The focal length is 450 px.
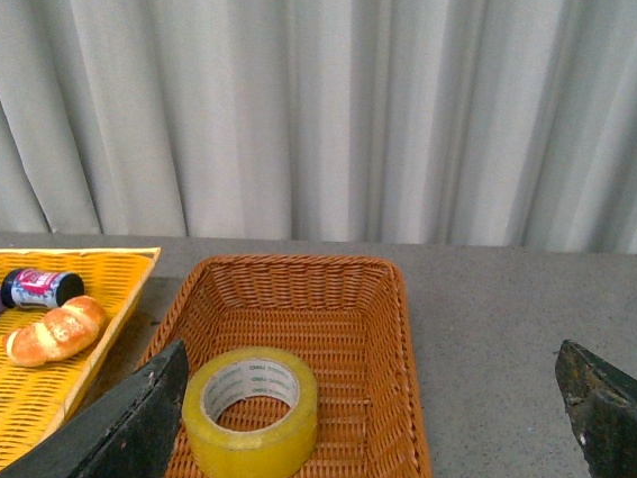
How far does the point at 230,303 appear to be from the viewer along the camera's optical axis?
21.52 inches

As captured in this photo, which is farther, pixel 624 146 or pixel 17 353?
pixel 624 146

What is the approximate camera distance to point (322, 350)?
480mm

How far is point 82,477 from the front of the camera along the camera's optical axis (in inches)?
2.52

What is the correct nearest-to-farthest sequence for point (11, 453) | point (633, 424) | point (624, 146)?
1. point (633, 424)
2. point (11, 453)
3. point (624, 146)

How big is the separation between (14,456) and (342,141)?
0.514 m

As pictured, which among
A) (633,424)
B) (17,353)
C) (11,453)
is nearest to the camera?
(633,424)

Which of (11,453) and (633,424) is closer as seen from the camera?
(633,424)

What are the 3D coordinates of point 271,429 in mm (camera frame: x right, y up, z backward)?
(-36, -144, -335)

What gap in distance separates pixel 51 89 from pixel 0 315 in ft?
1.028

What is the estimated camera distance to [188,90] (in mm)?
636

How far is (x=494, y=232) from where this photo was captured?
70.2 cm

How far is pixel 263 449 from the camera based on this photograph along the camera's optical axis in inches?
12.76

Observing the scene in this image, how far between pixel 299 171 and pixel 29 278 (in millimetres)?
387

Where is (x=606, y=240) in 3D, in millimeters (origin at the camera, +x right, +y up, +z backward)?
(464, -2, -708)

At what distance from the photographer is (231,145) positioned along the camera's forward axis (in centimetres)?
65.2

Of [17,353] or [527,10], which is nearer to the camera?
[17,353]

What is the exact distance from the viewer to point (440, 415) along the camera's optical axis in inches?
16.45

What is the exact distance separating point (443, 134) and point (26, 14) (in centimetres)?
57.3

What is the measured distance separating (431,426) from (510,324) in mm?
194

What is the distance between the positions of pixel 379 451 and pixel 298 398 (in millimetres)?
80

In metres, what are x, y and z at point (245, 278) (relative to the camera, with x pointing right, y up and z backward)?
(-0.088, -0.048, -0.544)

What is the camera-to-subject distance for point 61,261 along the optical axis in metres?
0.574
